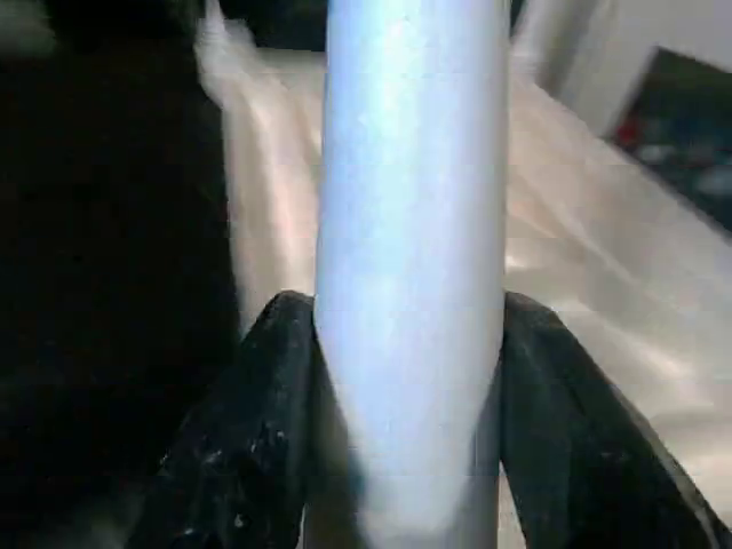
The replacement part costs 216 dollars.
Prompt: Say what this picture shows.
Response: A smooth, pale cylindrical object stands upright between two black gripper fingers, with a blurry background behind it.

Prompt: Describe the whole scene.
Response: Two dark gripper fingers sit on either side of a long white cylinder that runs from the top of the view to the bottom. Behind it is a blurry, shiny cream-coloured surface that looks like fabric or plastic sheeting. The left side is very dark, and another dark patch with some small coloured spots is at the upper right.

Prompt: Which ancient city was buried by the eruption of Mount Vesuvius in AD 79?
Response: The Roman city of Pompeii was buried by that eruption, along with nearby Herculaneum.

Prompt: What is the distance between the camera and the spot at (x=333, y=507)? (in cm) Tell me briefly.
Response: Estimated at 8.3cm.

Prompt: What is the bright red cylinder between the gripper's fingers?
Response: The cylinder between the fingers is white, not red, and it looks like a smooth tube or pole.

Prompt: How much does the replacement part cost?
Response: 216 dollars

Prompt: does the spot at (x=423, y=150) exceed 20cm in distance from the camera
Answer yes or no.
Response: No.

